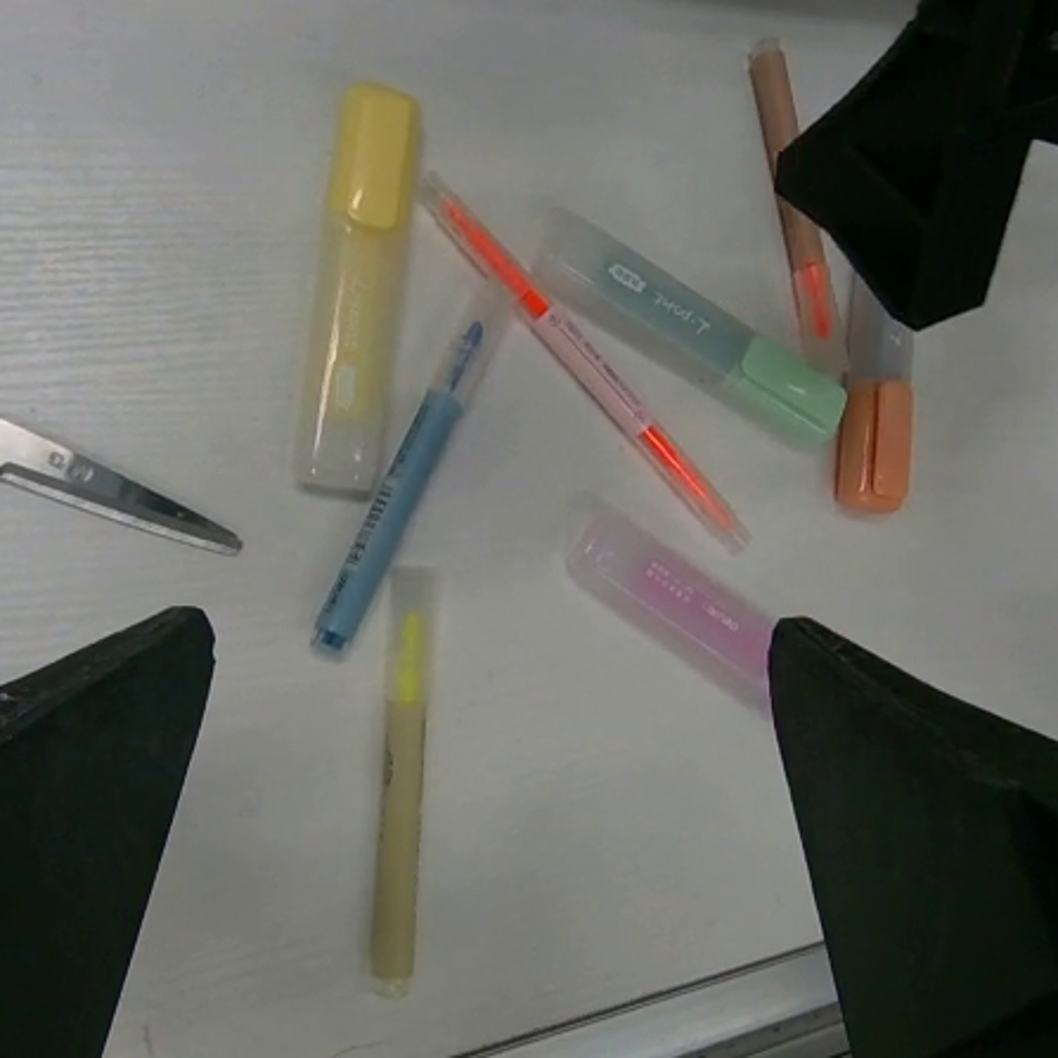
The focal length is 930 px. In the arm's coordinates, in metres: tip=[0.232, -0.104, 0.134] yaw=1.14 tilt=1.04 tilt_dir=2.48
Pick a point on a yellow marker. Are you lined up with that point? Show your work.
Yellow marker: at (410, 675)
Where the gripper would land if lowered vertically: (348, 629)
Error right in the image: about 0.019 m
Error up in the image: about -0.012 m
Image right, in the arm's axes = (cos(yaw), sin(yaw)) = (cos(1.14), sin(1.14)) = (0.418, 0.909)
Image up, in the arm's axes = (-sin(yaw), cos(yaw)) = (-0.909, 0.418)
Move = error right * image right + error up * image up = 0.019 * (0.418, 0.909) + (-0.012) * (-0.909, 0.418) = (0.019, 0.012) m
Goal = tip + move = (0.232, -0.104) + (0.019, 0.012) = (0.251, -0.092) m
Length of the move = sqrt(0.019^2 + 0.012^2) = 0.022 m
Lined up (within 0.02 m)? 0.022 >= 0.02, so no
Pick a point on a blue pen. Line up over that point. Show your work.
Blue pen: at (488, 320)
Where the gripper would land if lowered vertically: (348, 629)
Error right in the image: about 0.042 m
Error up in the image: about 0.094 m
Image right, in the arm's axes = (cos(yaw), sin(yaw)) = (cos(1.14), sin(1.14)) = (0.418, 0.909)
Image up, in the arm's axes = (-sin(yaw), cos(yaw)) = (-0.909, 0.418)
Move = error right * image right + error up * image up = 0.042 * (0.418, 0.909) + 0.094 * (-0.909, 0.418) = (-0.068, 0.077) m
Goal = tip + move = (0.232, -0.104) + (-0.068, 0.077) = (0.164, -0.027) m
Length of the move = sqrt((-0.068)^2 + 0.077^2) = 0.103 m
Lined up to begin with (within 0.02 m)? 0.103 >= 0.02, so no
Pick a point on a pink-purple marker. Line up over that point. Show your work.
Pink-purple marker: at (626, 569)
Where the gripper would land if lowered vertically: (348, 629)
Error right in the image: about 0.084 m
Error up in the image: about 0.019 m
Image right, in the arm's axes = (cos(yaw), sin(yaw)) = (cos(1.14), sin(1.14)) = (0.418, 0.909)
Image up, in the arm's axes = (-sin(yaw), cos(yaw)) = (-0.909, 0.418)
Move = error right * image right + error up * image up = 0.084 * (0.418, 0.909) + 0.019 * (-0.909, 0.418) = (0.018, 0.084) m
Goal = tip + move = (0.232, -0.104) + (0.018, 0.084) = (0.250, -0.020) m
Length of the move = sqrt(0.018^2 + 0.084^2) = 0.086 m
Lined up to begin with (within 0.02 m)? 0.086 >= 0.02, so no
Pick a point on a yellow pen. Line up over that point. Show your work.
Yellow pen: at (346, 394)
Where the gripper would land if lowered vertically: (348, 629)
Error right in the image: about -0.003 m
Error up in the image: about 0.065 m
Image right, in the arm's axes = (cos(yaw), sin(yaw)) = (cos(1.14), sin(1.14)) = (0.418, 0.909)
Image up, in the arm's axes = (-sin(yaw), cos(yaw)) = (-0.909, 0.418)
Move = error right * image right + error up * image up = -0.003 * (0.418, 0.909) + 0.065 * (-0.909, 0.418) = (-0.060, 0.024) m
Goal = tip + move = (0.232, -0.104) + (-0.060, 0.024) = (0.172, -0.080) m
Length of the move = sqrt((-0.060)^2 + 0.024^2) = 0.065 m
Lined up to begin with (within 0.02 m)? 0.065 >= 0.02, so no
